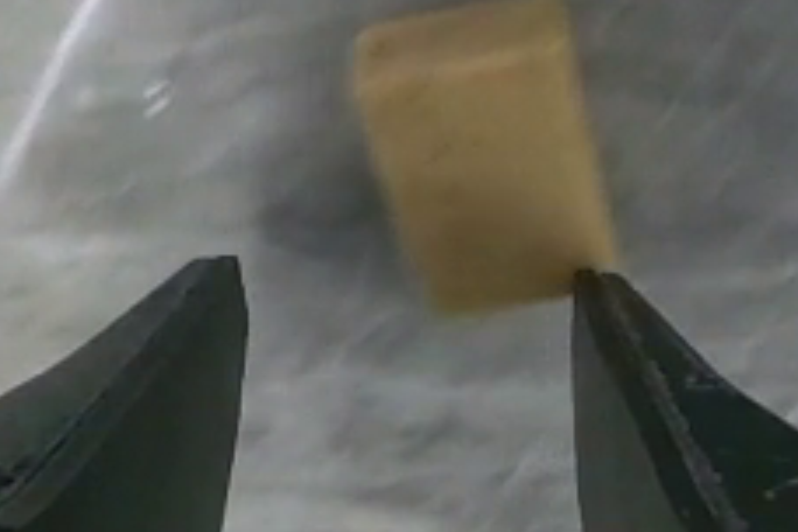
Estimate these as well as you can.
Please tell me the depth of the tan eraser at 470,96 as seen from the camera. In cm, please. Estimated at 13.6 cm.
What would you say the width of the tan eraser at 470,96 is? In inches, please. Approximately 0.9 in.
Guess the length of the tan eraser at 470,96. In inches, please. I make the tan eraser at 470,96 about 1.3 in.
